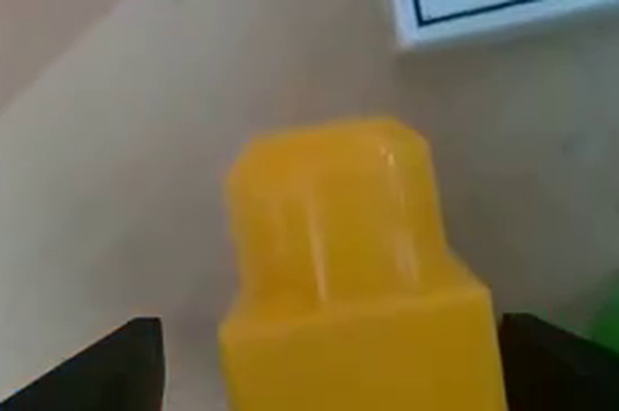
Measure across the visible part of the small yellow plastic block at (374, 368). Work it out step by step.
Physical size ≈ 3.0 cm
Endpoints: (231, 390), (496, 350)
Size in the image = sqrt((496 - 231)^2 + (390 - 350)^2) = 268 px
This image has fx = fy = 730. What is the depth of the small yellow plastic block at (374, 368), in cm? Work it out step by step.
Depth = focal length * physical size / size in the image = 730 * 3.0 / 268 = 8.2 cm
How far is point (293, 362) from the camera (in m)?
0.080
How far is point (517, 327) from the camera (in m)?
0.101
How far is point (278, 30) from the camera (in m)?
0.106
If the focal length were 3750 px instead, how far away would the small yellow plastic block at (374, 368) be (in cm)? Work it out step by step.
Depth = focal length * physical size / size in the image = 3750 * 3.0 / 268 = 42.0 cm
